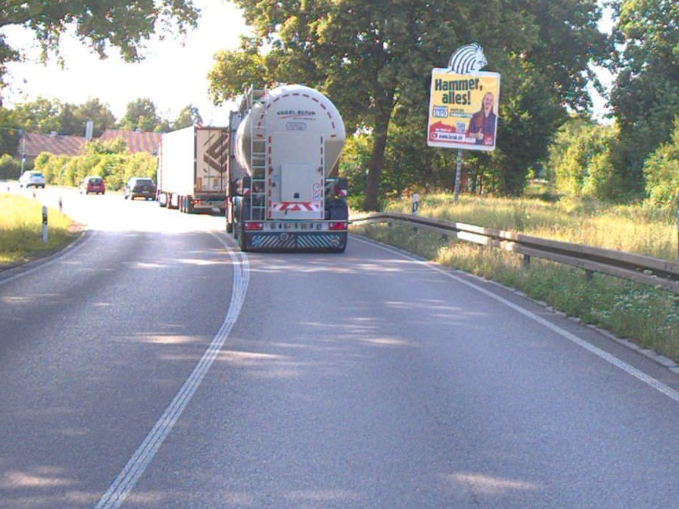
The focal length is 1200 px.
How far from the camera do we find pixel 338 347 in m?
11.7

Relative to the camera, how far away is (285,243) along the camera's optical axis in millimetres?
27673

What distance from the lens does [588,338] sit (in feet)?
40.4

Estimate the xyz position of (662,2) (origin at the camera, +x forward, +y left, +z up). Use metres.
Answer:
(67.02, -18.48, 13.73)

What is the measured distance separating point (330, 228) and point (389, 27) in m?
18.6

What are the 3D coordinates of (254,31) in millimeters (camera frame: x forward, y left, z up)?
(47854, 3410, 8530)

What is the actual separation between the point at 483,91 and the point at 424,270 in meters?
22.2

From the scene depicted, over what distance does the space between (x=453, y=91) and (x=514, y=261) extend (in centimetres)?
2388

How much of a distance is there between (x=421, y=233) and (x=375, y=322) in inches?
623

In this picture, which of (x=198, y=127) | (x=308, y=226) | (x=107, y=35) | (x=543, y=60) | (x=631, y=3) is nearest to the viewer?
(x=308, y=226)

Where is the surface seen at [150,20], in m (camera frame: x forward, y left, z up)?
(42.92, 6.75, 8.00)

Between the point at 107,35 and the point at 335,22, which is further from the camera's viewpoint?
the point at 335,22

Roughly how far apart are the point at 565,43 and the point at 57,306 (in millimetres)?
60529

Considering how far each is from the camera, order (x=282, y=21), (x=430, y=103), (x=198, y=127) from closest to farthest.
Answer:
(x=430, y=103) → (x=282, y=21) → (x=198, y=127)

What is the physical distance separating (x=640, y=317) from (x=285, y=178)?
52.5 feet

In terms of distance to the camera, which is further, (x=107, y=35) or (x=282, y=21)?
(x=282, y=21)

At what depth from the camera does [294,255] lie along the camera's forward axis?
27005 millimetres

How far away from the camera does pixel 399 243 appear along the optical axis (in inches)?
1225

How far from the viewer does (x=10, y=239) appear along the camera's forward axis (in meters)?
31.5

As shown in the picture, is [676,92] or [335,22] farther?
[676,92]

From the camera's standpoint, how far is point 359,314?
47.9ft

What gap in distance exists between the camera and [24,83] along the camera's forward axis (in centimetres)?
3953

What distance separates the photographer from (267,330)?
42.3ft
